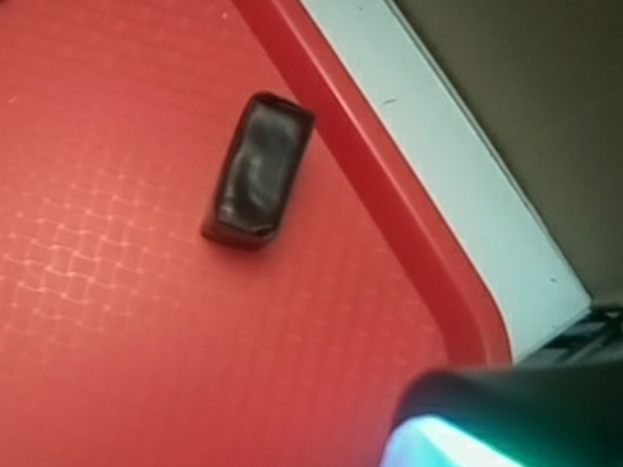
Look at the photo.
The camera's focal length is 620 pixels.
Question: What's the length of the vector from the surface at (299, 139) to the surface at (567, 132)? Tell me briefly.
Answer: It's about 10.3 cm.

Question: Checking: how far is the surface at (483, 246) from my camera right now? Tell me briefly.
Answer: Its depth is about 27.0 cm.

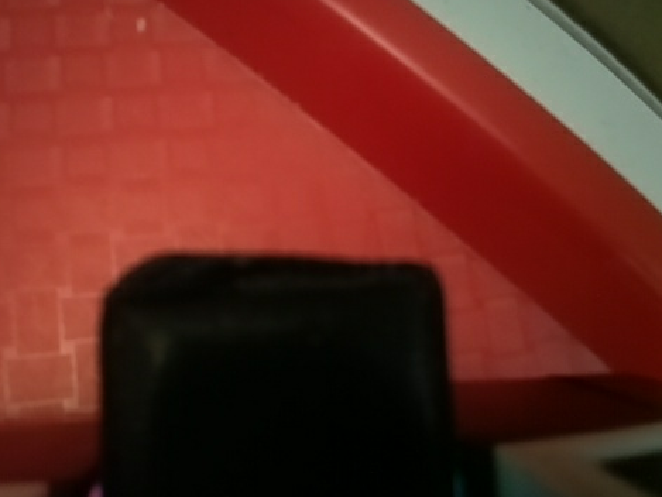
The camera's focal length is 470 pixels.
Question: What's the length of the vector from the surface at (486, 342) to the surface at (609, 109)? Tell me briefly.
Answer: It's about 5.5 cm.

Question: Checking: how far is the surface at (657, 150) from my camera right now? Tell me briefly.
Answer: Its depth is about 10.3 cm.

